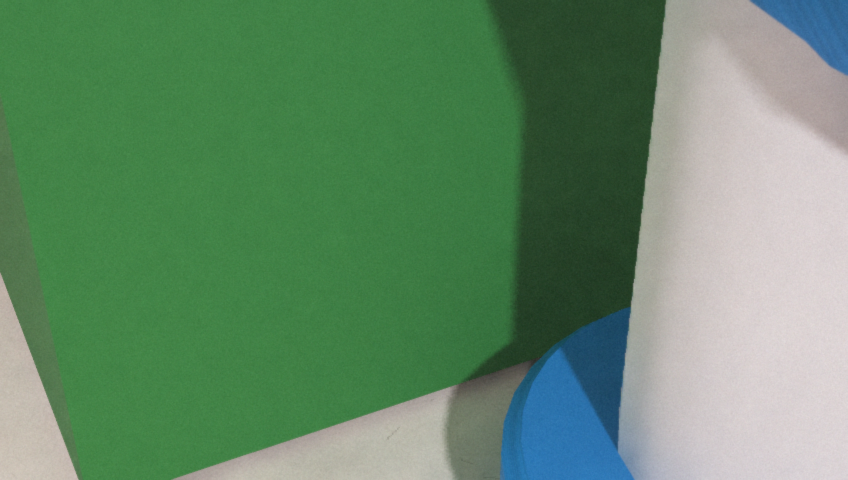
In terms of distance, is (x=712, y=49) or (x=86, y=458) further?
(x=86, y=458)

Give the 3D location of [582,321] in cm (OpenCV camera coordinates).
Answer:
(4.2, 2.2, 33.1)

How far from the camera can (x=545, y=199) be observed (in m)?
0.302

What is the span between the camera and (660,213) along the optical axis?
21.6cm

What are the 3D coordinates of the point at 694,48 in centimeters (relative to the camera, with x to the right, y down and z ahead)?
(4.2, -3.0, 19.4)

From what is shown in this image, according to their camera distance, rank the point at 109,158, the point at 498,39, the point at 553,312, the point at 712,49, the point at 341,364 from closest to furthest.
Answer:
1. the point at 712,49
2. the point at 109,158
3. the point at 498,39
4. the point at 341,364
5. the point at 553,312

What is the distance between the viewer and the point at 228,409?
28.9 cm

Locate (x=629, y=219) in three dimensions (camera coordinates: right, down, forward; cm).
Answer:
(5.3, -0.5, 31.9)

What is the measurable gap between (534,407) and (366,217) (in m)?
0.057

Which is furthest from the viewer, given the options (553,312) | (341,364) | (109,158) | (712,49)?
(553,312)

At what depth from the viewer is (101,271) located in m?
0.255

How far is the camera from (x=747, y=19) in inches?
7.14

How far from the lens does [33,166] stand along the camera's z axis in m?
0.236

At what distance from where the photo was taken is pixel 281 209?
0.267 metres

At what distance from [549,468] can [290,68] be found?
97mm

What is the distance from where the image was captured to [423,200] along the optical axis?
28.4cm

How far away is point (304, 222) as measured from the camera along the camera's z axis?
272 mm

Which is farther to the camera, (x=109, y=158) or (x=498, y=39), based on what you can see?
(x=498, y=39)

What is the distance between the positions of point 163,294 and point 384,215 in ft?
0.173

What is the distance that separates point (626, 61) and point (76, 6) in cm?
13.0

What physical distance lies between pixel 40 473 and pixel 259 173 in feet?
0.324

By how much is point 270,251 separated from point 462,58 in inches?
2.35

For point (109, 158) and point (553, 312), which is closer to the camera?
point (109, 158)
